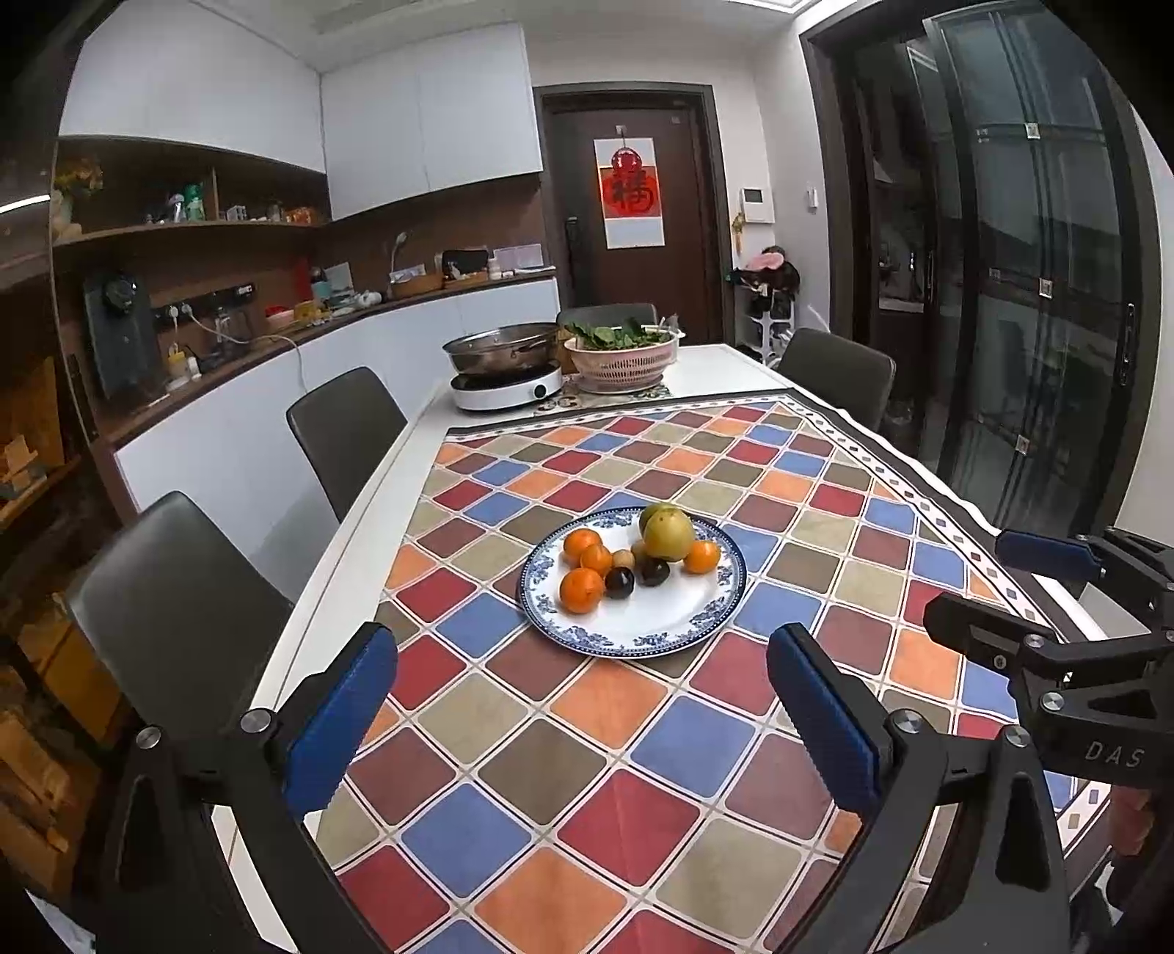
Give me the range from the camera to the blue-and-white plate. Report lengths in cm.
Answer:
Roughly 38.5 centimetres
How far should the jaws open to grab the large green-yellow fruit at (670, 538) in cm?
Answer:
Roughly 4.7 centimetres
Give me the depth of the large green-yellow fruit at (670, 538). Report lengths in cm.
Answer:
Roughly 40.3 centimetres
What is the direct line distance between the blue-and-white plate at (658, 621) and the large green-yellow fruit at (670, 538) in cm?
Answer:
Roughly 7.6 centimetres
